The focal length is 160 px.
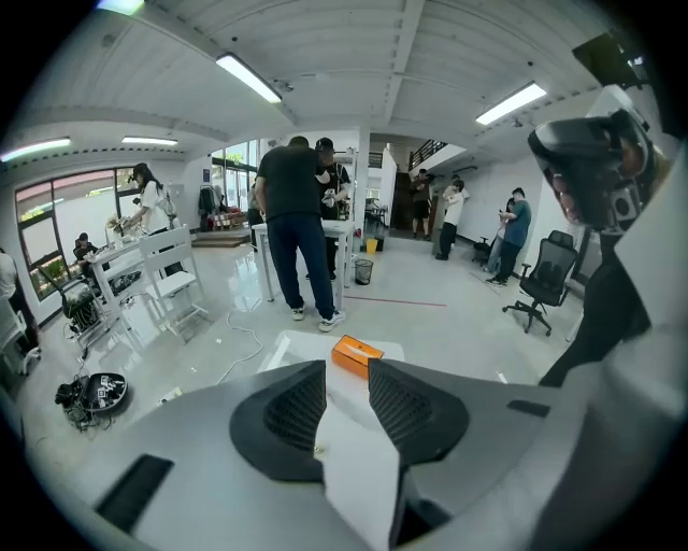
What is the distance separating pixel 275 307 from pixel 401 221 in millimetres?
4911

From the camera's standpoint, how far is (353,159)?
2.506 metres

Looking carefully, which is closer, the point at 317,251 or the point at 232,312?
the point at 317,251

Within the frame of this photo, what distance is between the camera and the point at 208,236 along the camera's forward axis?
3740 millimetres

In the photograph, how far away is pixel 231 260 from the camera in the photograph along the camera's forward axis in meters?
2.624

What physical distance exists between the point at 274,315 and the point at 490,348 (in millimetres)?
1955

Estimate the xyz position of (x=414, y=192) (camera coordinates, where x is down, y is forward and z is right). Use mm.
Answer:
(-2249, 3673, 1680)

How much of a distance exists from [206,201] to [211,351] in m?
5.537

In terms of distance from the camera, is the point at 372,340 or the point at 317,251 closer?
the point at 317,251

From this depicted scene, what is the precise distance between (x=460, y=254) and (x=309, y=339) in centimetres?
431.5

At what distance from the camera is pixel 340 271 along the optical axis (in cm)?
132.0

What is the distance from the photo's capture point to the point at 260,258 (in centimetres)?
137.5

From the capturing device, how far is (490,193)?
3042mm

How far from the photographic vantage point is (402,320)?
1.446 m

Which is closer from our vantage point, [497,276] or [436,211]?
[497,276]

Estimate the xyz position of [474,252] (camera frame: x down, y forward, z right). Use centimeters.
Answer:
(-72.6, 355.9, 326.5)

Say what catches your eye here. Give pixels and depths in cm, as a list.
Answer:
- orange box (356, 354): 48.4 cm

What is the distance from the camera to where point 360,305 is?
163.6 centimetres
